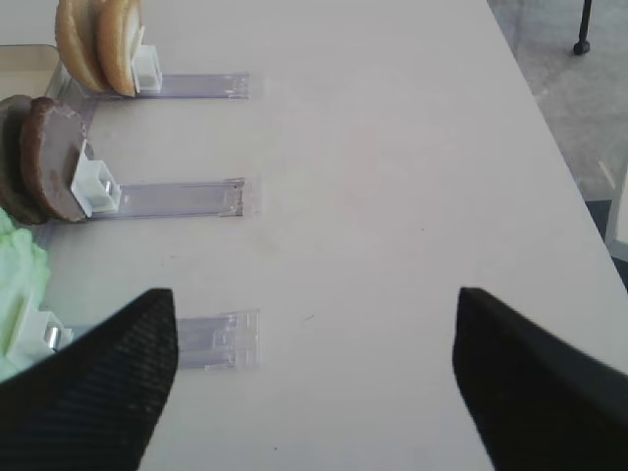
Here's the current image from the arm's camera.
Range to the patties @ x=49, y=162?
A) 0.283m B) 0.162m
A

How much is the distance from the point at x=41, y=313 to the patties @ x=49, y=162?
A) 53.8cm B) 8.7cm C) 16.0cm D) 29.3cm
B

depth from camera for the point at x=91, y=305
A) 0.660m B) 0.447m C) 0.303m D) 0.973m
C

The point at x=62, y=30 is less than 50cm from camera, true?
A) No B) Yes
B

